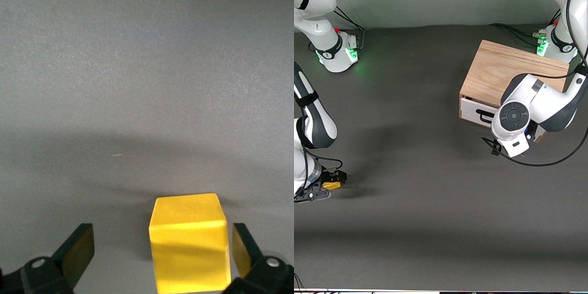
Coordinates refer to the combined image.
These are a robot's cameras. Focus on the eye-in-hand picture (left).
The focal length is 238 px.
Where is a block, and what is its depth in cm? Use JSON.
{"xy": [189, 242], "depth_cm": 14.2}
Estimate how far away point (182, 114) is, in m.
0.185
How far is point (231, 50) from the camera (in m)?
0.178
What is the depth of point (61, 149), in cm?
18.8
